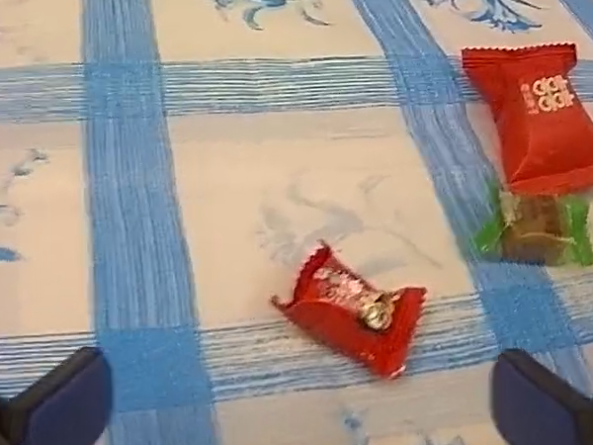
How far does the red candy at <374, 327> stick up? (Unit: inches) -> 0.7 inches
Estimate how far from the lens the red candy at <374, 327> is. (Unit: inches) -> 7.7 inches
